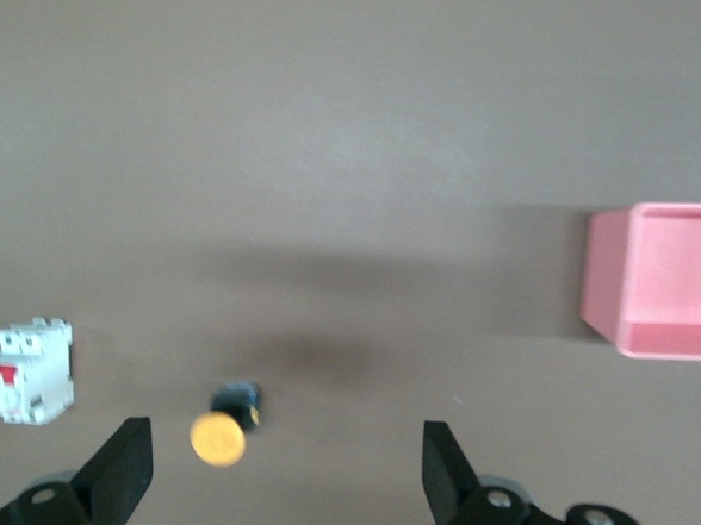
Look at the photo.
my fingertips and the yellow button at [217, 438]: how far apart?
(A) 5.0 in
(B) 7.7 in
(B)

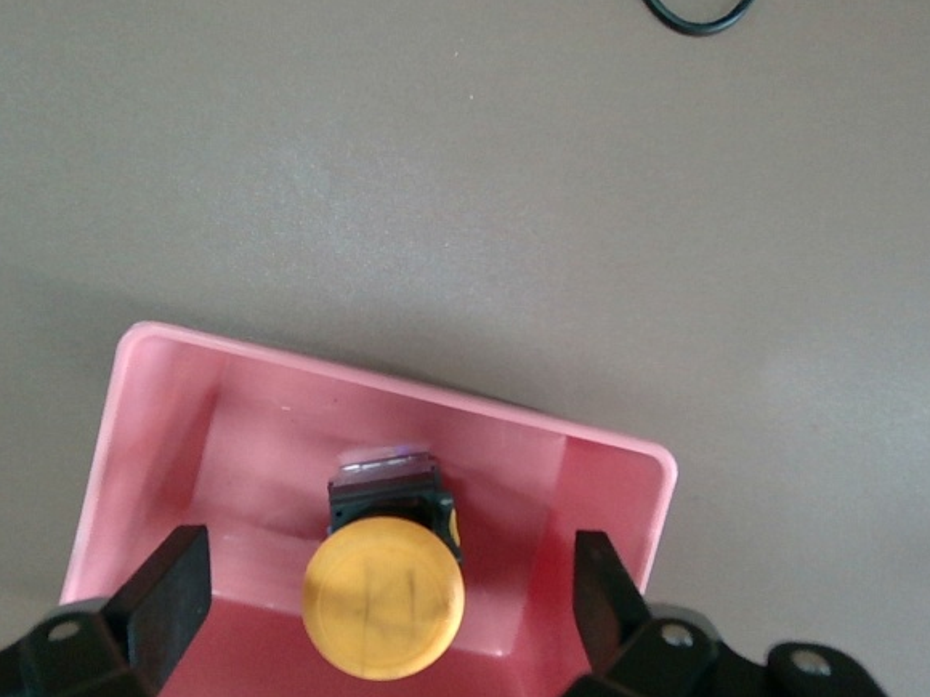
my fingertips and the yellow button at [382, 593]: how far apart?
0.8 in

